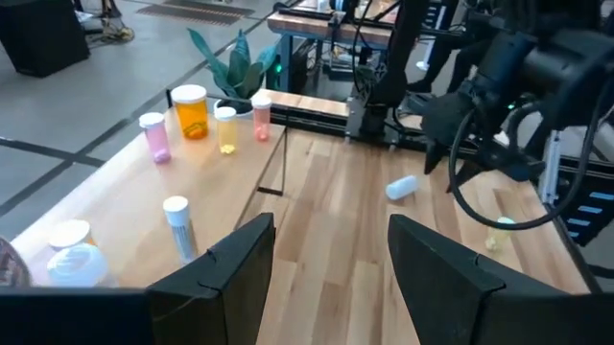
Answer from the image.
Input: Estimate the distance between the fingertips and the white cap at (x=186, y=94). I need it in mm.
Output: 385
